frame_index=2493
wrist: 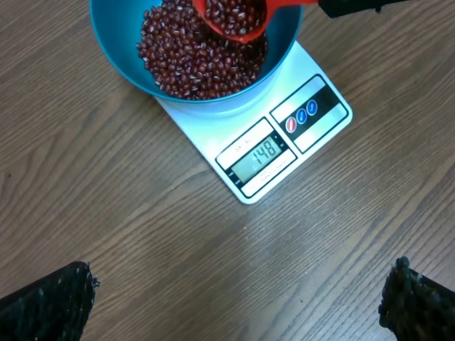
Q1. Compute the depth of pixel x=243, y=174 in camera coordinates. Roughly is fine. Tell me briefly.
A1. Roughly 31 centimeters from the viewpoint.

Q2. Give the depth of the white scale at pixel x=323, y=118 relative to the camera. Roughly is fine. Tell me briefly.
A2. Its depth is about 32 centimeters.

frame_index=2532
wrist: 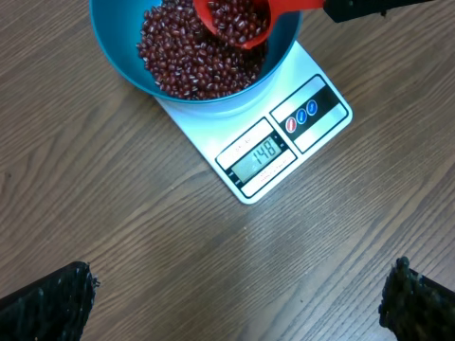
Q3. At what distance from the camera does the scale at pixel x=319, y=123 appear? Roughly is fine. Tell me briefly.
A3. Estimated at 32 centimeters.

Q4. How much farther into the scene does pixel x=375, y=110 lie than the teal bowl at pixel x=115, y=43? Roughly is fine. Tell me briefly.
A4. 7 centimeters.

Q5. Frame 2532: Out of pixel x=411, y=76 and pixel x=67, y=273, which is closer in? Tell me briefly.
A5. Pixel x=67, y=273 is nearer the lens.

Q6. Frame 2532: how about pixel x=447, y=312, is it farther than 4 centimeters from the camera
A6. Yes.

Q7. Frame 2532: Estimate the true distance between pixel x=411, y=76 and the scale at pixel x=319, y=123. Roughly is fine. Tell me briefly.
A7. Roughly 13 centimeters in a straight line.

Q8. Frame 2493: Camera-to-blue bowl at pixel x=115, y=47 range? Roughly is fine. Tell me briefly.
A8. The depth is 26 centimeters.

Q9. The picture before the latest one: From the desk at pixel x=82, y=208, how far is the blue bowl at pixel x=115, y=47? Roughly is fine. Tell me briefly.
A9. 17 centimeters

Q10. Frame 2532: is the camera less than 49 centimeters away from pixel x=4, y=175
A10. Yes.

